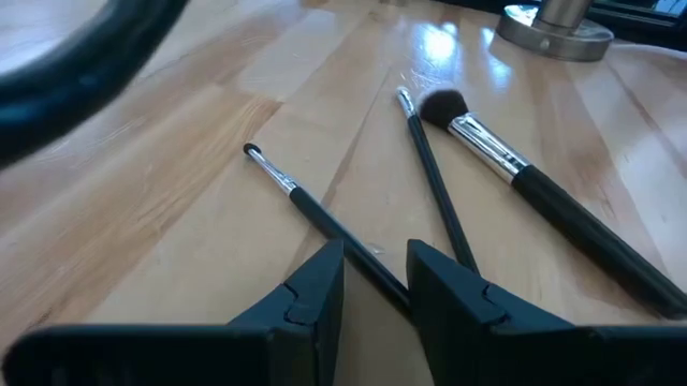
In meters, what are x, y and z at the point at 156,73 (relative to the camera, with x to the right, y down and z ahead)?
(-0.108, -0.070, 0.196)

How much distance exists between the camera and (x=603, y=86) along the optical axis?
0.844 feet

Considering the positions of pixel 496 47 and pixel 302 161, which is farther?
pixel 496 47

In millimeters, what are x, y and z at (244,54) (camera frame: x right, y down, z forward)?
(-67, -94, 227)

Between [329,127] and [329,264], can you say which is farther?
[329,127]

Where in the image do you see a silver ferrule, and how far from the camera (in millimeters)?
(490, 148), 166 millimeters

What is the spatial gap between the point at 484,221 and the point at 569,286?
0.036 m

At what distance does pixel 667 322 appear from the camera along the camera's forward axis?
11.3 cm

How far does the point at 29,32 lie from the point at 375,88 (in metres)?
0.216

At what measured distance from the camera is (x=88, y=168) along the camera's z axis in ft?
0.443

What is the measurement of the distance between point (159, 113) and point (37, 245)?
82 millimetres

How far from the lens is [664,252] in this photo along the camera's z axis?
0.137m

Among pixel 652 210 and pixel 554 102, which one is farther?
pixel 554 102

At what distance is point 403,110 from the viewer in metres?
0.196

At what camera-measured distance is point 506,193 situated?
0.501 feet

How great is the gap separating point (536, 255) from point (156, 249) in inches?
5.24

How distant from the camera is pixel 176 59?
21.1cm

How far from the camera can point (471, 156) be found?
0.171 m
